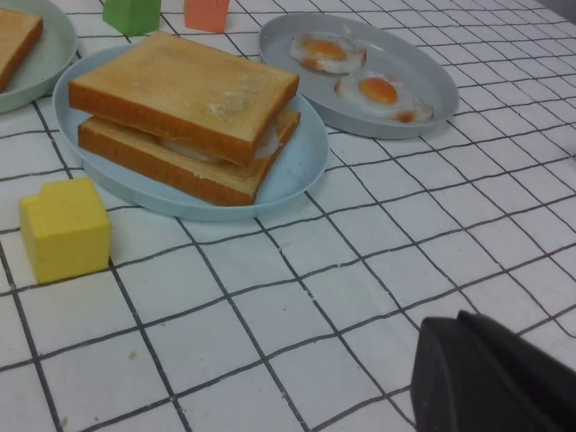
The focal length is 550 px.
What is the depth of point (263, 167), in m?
0.35
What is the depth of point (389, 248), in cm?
34.9
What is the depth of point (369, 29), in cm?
55.8
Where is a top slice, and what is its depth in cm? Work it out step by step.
Pixel: (200, 97)
Edges: (104, 64), (272, 120)
Apparent span = √((272 − 104)² + (120 − 64)²) = 177 px
Real span ≈ 11.2 cm
Distance from the camera = focal length × real span / apparent span = 550 × 11.2 / 177 = 34.8 cm
